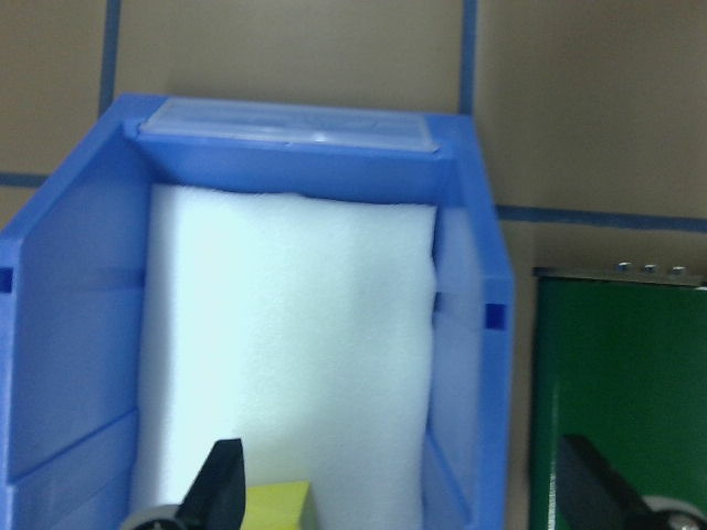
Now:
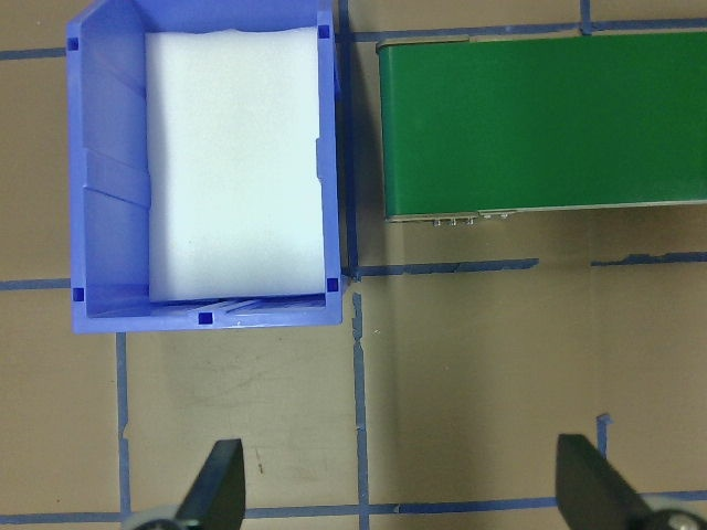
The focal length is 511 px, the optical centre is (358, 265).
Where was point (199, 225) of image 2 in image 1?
hidden
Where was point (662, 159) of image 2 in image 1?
out of view
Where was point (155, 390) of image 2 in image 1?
out of view
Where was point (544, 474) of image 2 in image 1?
out of view
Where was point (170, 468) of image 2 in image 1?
out of view
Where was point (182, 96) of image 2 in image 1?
[202, 294]
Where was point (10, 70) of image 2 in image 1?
out of view
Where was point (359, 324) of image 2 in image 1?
out of view
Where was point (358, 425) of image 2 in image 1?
out of view
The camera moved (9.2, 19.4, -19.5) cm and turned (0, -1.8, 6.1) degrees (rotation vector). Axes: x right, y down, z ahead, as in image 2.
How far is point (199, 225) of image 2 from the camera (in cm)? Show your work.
Match in image 1: hidden, so can't triangulate
Depth ≈ 50.0 cm
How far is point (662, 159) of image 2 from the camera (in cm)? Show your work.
Match in image 1: out of view, so can't triangulate
Depth ≈ 44.3 cm
